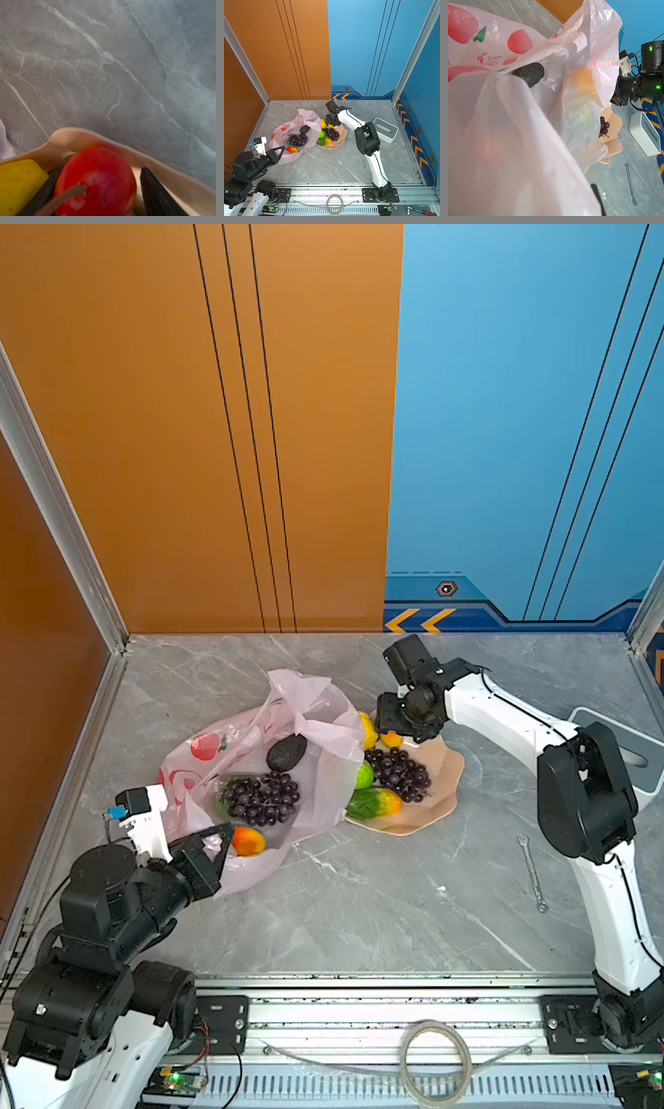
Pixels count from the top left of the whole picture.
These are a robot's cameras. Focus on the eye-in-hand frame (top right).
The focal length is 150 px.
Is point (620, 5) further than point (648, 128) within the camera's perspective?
No

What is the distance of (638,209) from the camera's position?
0.467 m

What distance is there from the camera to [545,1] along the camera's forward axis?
1.933 feet

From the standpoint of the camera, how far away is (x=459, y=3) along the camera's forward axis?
1.264 feet

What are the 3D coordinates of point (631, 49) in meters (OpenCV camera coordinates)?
(0.397, -0.291, 0.721)

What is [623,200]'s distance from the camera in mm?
440

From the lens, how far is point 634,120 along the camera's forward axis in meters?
0.641

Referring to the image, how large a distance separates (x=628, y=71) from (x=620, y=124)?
0.168 metres

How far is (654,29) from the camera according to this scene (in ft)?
2.044

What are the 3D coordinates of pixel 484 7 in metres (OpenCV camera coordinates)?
(-0.168, -0.234, 0.421)

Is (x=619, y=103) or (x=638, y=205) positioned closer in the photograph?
(x=619, y=103)

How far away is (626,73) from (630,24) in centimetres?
36.8

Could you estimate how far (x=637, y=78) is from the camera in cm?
34.8

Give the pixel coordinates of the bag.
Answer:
[473, 138]

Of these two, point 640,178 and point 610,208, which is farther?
point 640,178

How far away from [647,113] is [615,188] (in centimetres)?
62.0

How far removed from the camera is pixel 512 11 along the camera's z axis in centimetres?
47.3

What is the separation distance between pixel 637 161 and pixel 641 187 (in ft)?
0.300
